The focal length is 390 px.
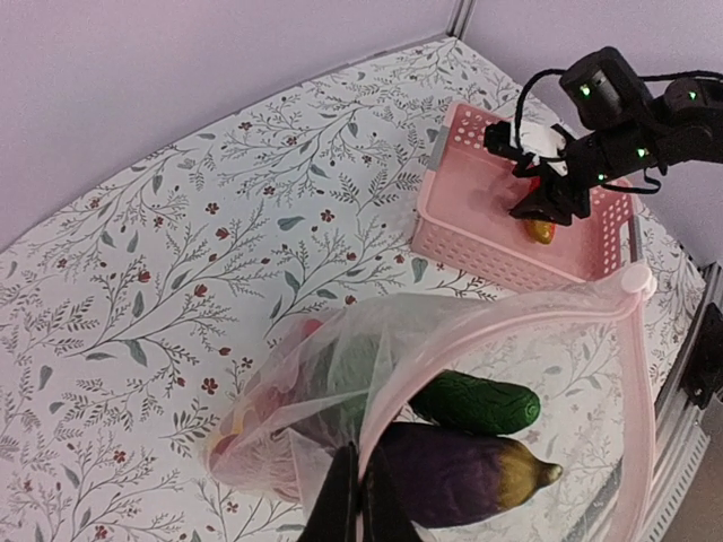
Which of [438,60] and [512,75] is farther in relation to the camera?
[512,75]

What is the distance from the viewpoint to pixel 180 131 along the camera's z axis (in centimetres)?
49.3

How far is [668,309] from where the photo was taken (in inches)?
18.35

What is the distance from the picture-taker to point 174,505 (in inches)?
11.72

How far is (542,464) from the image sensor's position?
17.2 cm

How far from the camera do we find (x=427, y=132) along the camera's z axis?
0.545 m

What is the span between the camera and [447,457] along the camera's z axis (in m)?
0.189

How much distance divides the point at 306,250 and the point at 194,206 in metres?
0.154

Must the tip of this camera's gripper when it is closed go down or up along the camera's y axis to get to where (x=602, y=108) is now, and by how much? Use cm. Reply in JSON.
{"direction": "up", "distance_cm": 19.8}

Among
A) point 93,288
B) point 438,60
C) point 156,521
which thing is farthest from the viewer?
point 438,60

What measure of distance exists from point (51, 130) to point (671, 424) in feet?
2.921

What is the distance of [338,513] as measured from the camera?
0.209ft

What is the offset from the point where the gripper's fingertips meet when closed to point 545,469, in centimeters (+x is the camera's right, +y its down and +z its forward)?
(9.9, 5.6, 7.5)

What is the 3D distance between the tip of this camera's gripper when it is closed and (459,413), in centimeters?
12.3

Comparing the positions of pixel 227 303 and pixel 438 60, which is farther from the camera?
pixel 438 60

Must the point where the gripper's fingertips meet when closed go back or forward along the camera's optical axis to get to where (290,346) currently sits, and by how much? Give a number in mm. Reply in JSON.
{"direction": "forward", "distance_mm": 288}

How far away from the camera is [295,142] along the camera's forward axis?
1.658ft

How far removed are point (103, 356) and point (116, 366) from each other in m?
0.022

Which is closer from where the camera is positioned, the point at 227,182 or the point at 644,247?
the point at 227,182

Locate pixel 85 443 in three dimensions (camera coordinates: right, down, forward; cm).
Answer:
(-28.7, 18.7, 30.6)

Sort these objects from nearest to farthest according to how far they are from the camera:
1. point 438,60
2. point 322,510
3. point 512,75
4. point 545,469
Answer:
point 322,510 → point 545,469 → point 438,60 → point 512,75

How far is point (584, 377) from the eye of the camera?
40.5 centimetres

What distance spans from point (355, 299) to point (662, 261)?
52.2 centimetres

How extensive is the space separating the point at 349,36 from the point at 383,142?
0.222 metres

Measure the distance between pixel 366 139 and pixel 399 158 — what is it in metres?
0.055

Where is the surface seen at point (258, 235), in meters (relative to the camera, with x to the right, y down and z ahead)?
(-0.116, -0.036, 0.437)

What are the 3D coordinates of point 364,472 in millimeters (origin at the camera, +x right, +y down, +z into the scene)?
(1, 47, 80)
